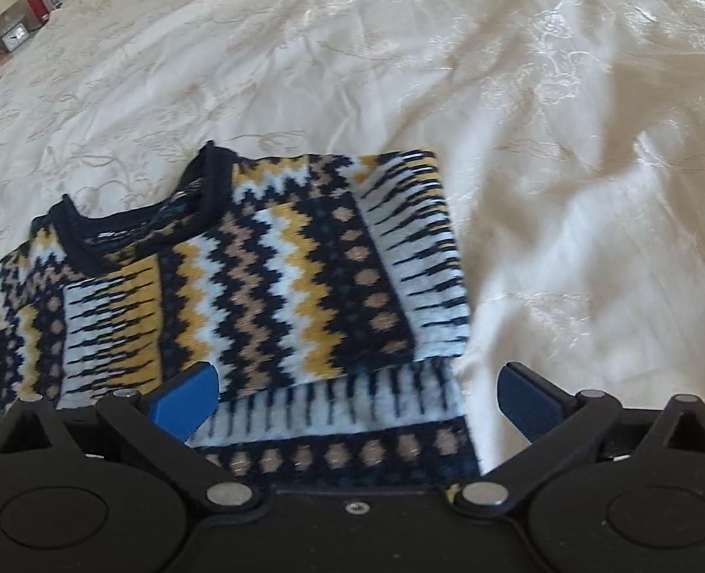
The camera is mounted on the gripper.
What's the camera's distance to the spot at pixel column 53, row 396? Answer: 24.6 centimeters
So how far is the spot at pixel column 254, row 309 from the spot at pixel column 53, row 396? Answer: 16.6 centimeters
How far apart, point to point, are the spot at pixel column 9, row 124 and the spot at pixel column 269, row 285? Answer: 67.7 centimeters
Pick the nearer of the spot at pixel column 258, row 510 and the spot at pixel column 560, row 243. Answer: the spot at pixel column 258, row 510
the depth at the spot at pixel column 254, row 309? Answer: 25.3 centimeters
